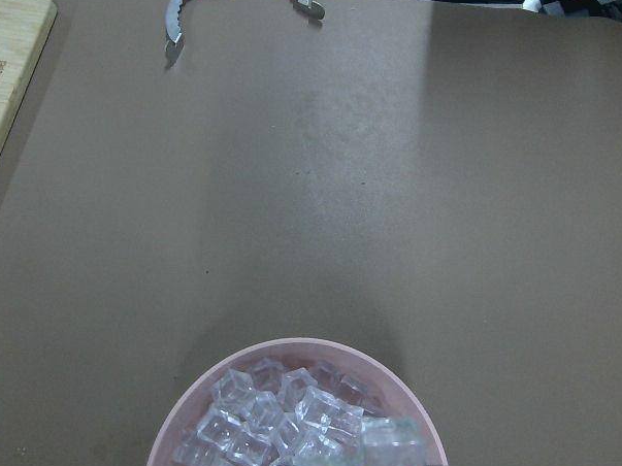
### Looking at this photo, would you say pixel (165, 427) is nearer to the camera than pixel (35, 43)?
Yes

